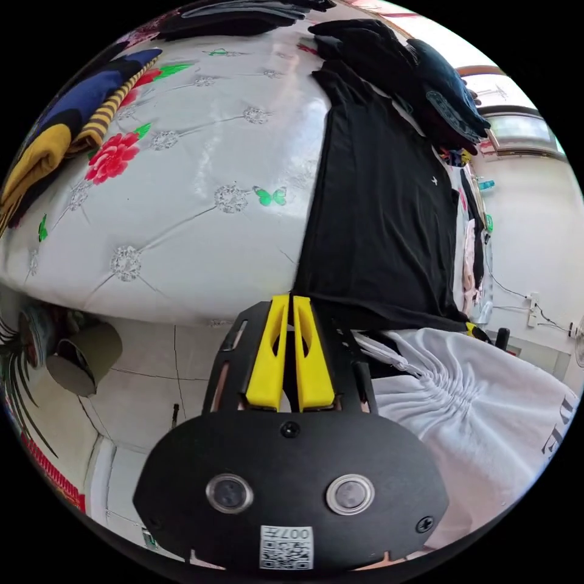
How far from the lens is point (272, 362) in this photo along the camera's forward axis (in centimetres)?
7.5

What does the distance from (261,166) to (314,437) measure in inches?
8.24

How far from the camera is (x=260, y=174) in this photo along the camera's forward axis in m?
0.144

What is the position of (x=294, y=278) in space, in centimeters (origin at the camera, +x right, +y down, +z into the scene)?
(0.0, -1.9, 16.8)

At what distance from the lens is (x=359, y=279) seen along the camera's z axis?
198 millimetres

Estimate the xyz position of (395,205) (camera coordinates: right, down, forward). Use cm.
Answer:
(16.3, -14.7, 22.4)

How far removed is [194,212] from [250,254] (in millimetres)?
65

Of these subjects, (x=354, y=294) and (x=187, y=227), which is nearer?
(x=187, y=227)

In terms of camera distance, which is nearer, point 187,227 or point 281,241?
point 187,227

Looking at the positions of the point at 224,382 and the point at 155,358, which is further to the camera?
the point at 155,358

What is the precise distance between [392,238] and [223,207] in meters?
0.227

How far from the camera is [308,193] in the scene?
0.550 feet

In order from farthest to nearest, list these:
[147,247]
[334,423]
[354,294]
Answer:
[354,294]
[147,247]
[334,423]

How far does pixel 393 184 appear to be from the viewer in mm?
221

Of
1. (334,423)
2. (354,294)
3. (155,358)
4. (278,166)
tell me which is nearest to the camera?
(334,423)

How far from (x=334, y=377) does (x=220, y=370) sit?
0.167ft

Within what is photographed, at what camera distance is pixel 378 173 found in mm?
208

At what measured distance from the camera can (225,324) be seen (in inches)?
6.37

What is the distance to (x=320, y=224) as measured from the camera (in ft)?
0.570

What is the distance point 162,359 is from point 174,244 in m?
0.964

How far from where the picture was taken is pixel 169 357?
75.9 cm

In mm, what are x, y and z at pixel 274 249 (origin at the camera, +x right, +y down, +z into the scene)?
(-19, -45, 157)

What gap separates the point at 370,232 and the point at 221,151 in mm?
199
